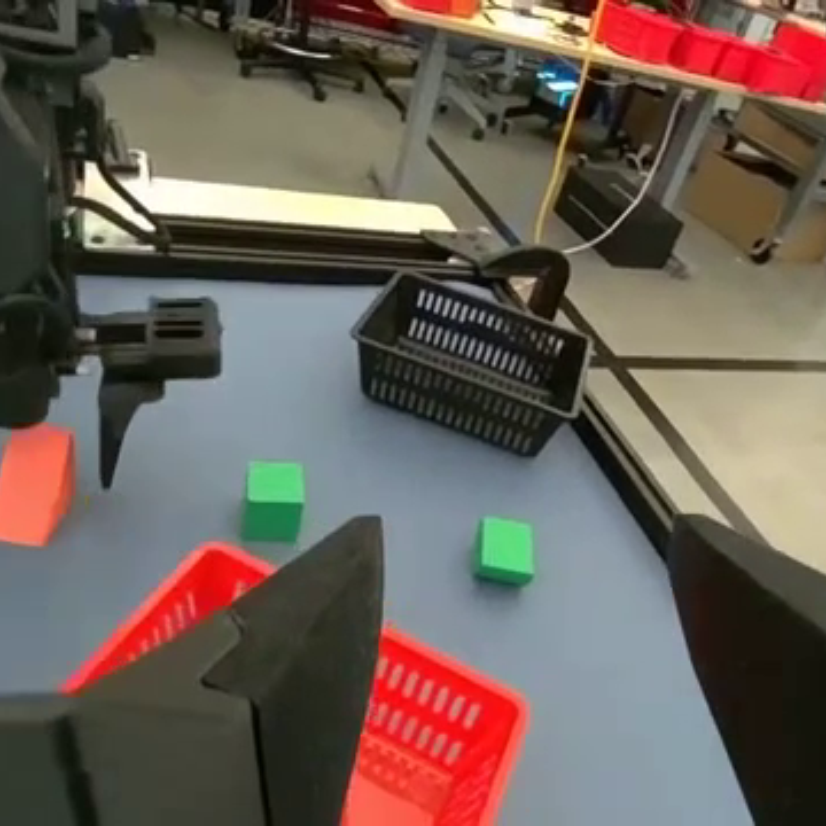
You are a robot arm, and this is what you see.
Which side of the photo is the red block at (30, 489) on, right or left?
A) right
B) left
B
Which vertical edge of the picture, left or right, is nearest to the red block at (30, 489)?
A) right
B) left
B
